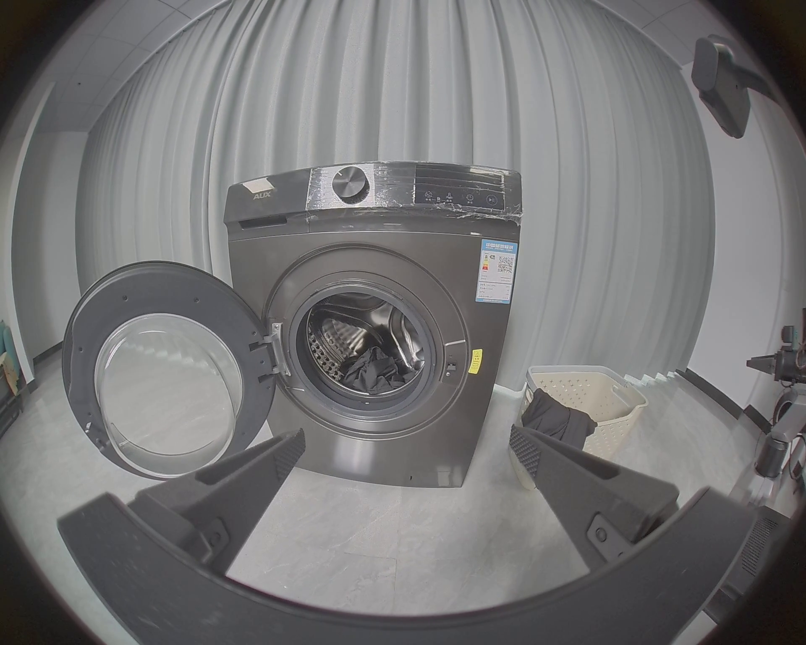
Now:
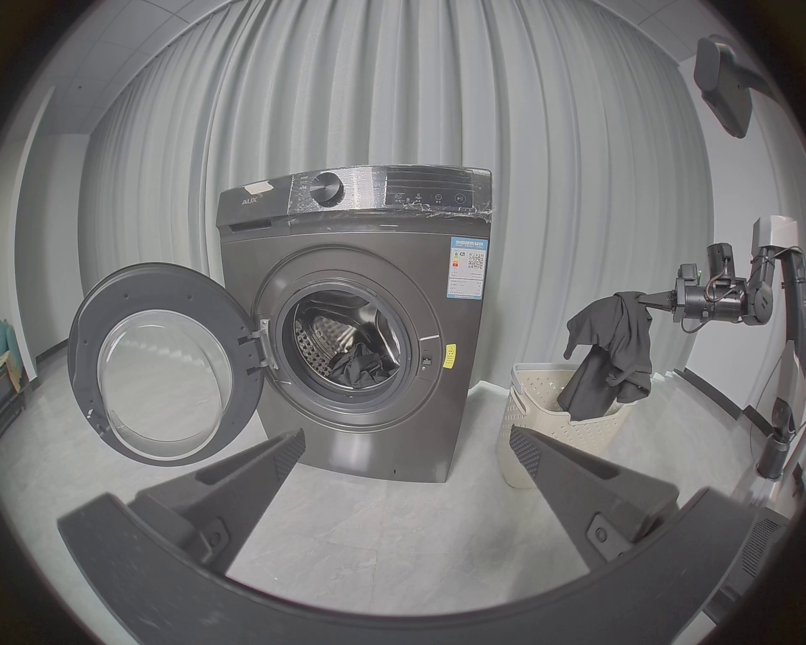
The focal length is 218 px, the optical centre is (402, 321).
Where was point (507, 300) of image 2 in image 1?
[517, 302]
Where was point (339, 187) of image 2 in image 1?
[364, 182]
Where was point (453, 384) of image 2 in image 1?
[476, 390]
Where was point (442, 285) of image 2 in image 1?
[471, 288]
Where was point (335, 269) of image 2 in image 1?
[357, 270]
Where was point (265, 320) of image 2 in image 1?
[277, 324]
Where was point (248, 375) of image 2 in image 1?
[260, 382]
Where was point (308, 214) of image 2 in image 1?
[329, 211]
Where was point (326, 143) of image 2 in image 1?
[334, 141]
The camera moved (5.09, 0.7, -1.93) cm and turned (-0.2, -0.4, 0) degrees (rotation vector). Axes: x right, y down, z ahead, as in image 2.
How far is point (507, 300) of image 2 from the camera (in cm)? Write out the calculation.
Match in image 1: (517, 302)
Lens distortion: too large to triangulate
Estimated depth ≈ 98.1 cm
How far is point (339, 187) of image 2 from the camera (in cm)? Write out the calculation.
Match in image 1: (364, 182)
Lens distortion: too large to triangulate
Estimated depth ≈ 33.7 cm
